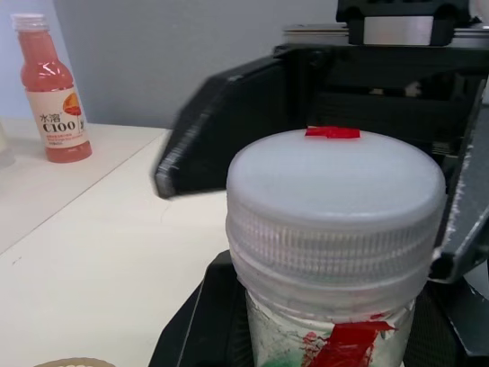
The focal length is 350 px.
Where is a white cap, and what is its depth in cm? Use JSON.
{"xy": [292, 206], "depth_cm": 5.2}
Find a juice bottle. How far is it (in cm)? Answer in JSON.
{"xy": [47, 80], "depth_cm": 47.8}
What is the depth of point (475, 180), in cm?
6.1
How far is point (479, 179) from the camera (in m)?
0.061
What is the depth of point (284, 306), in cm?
5.7
